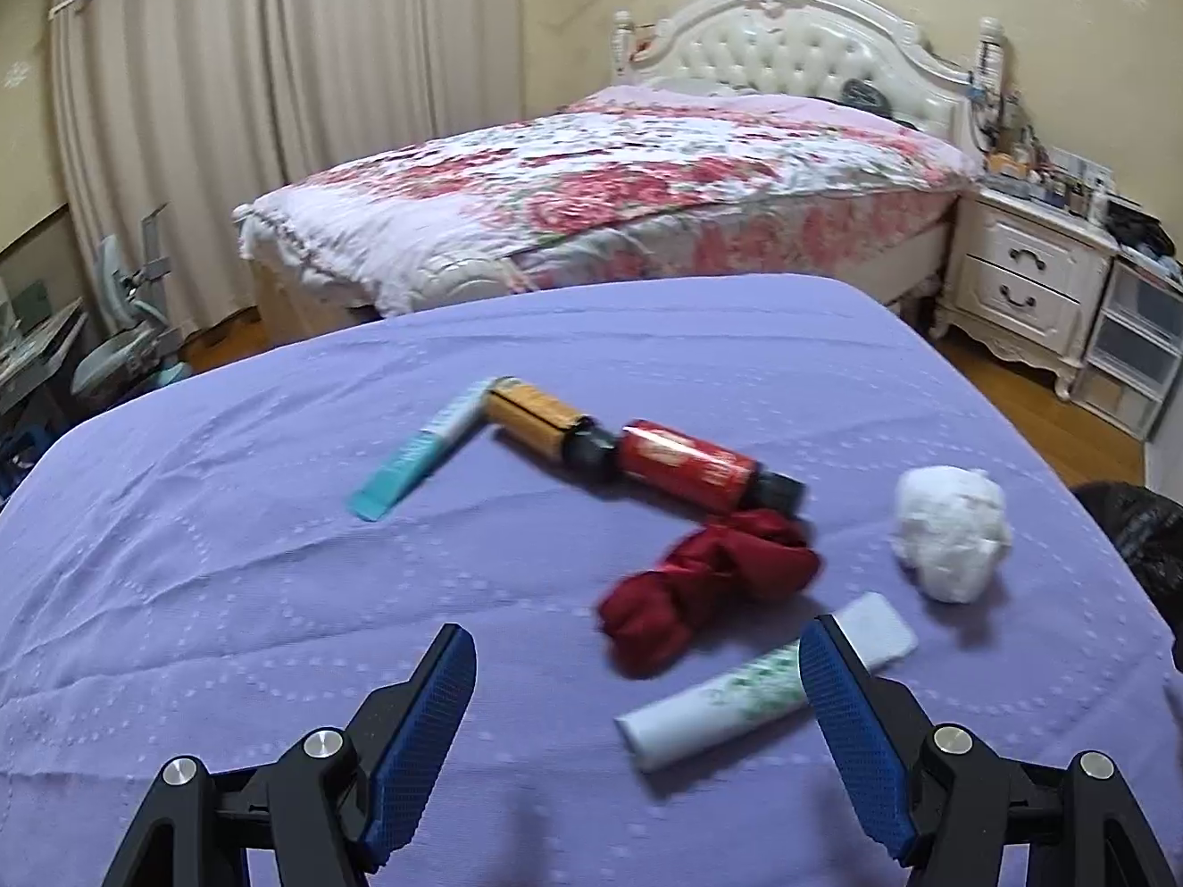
Does the red-labelled bottle fit in 0.05 meters of space side to side? Yes or no?
Yes.
Estimate the distance that separates the white nightstand near (x=1028, y=269) and the red-labelled bottle near (x=715, y=478).
About 1.697 meters, straight-line.
Could you tell me how long the red-labelled bottle is in the real world?
0.069 meters.
Of the white nightstand and the red-labelled bottle, which is a longer way from the camera?
The white nightstand is the more distant one.
